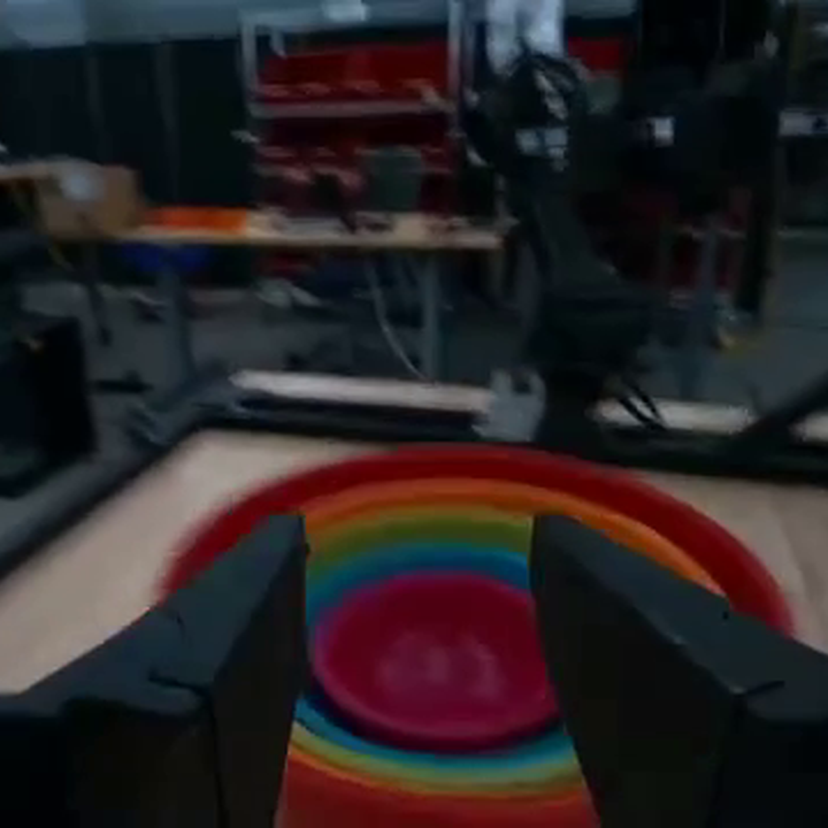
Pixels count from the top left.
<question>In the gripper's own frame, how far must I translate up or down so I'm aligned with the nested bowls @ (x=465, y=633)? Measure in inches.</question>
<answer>6.7 inches down</answer>
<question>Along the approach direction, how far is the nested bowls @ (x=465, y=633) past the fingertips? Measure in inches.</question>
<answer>8.4 inches</answer>
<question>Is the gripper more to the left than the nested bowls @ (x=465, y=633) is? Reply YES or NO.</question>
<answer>YES</answer>
